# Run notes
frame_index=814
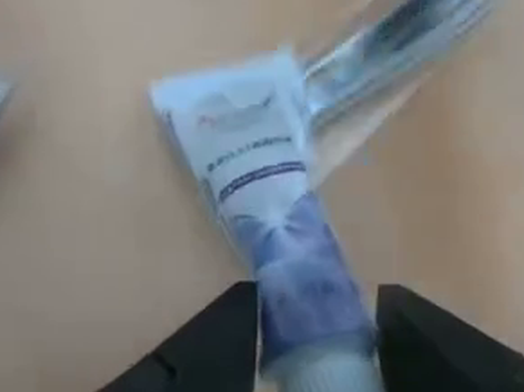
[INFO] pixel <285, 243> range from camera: 0.109m
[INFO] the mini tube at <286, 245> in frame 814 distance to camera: 0.109m
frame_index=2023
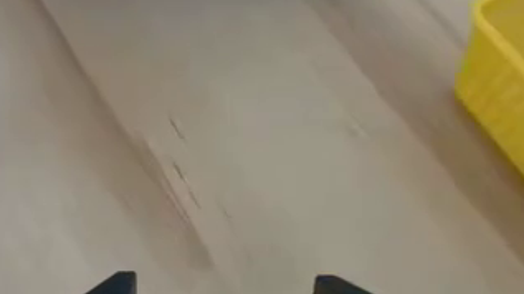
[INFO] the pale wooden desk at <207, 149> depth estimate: 0.248m
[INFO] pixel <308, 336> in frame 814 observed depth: 0.098m
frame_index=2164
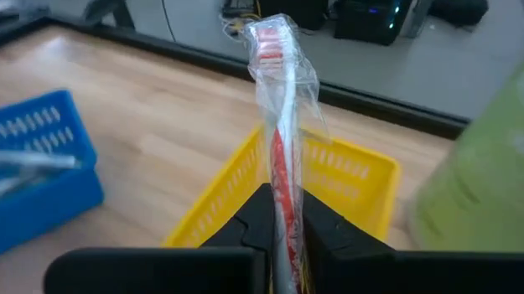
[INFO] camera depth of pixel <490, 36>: 2.190m
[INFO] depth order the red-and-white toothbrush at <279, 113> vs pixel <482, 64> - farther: pixel <482, 64>
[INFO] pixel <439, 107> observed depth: 1.622m
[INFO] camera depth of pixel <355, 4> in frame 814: 0.159m
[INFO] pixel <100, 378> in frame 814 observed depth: 0.128m
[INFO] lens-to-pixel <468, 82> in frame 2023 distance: 0.251m
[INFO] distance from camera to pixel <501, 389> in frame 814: 0.064m
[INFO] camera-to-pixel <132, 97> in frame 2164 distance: 0.335m
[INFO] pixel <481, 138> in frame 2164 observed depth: 0.147m
